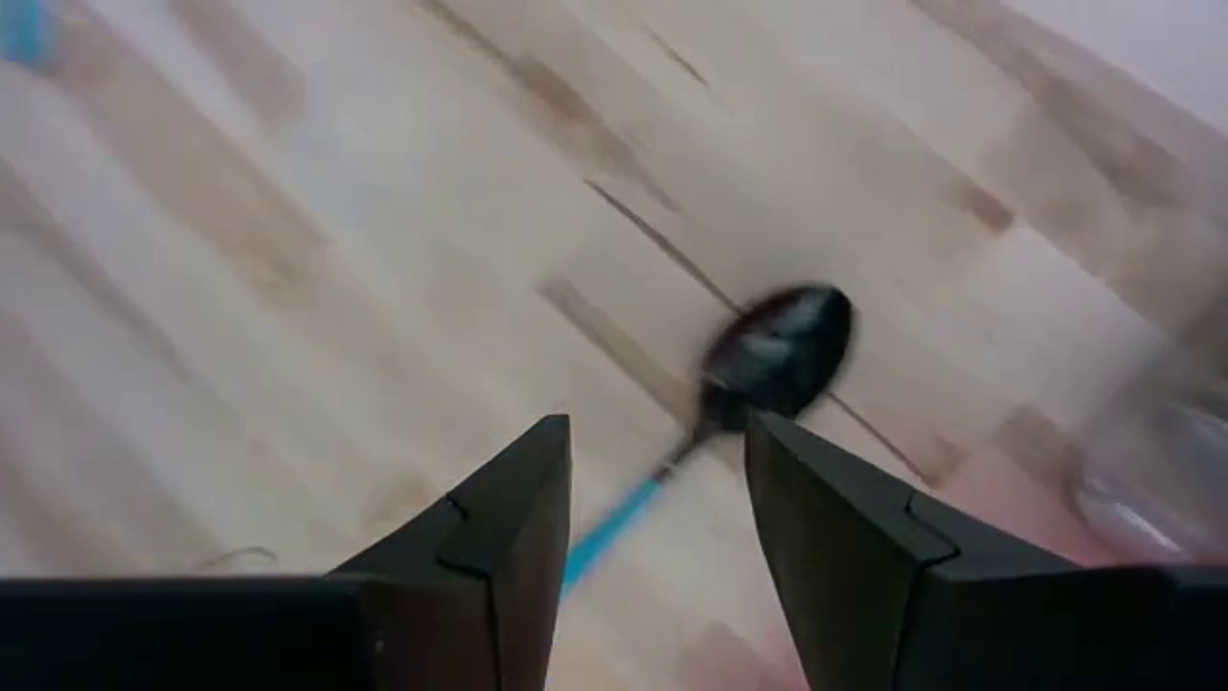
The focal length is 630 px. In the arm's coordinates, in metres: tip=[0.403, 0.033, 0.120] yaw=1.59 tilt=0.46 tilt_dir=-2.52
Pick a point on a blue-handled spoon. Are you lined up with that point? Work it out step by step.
Blue-handled spoon: at (756, 375)
Going straight down, the gripper lands at: (729, 399)
Gap right in the image ≈ 0.010 m
Gap up in the image ≈ 0.009 m
Image right, in the arm's axes = (cos(yaw), sin(yaw)) = (cos(1.59), sin(1.59)) = (-0.019, 1.000)
Image up, in the arm's axes = (-sin(yaw), cos(yaw)) = (-1.000, -0.019)
Move = gap right × image right + gap up × image up = 0.010 × (-0.019, 1.000) + 0.009 × (-1.000, -0.019) = (-0.009, 0.010) m
New position = tip + move = (0.403, 0.033) + (-0.009, 0.010) = (0.394, 0.043) m
Length of the move = √((-0.009)² + 0.010²) = 0.013 m
Lined up (within 0.02 m)? 0.013 < 0.02, so yes
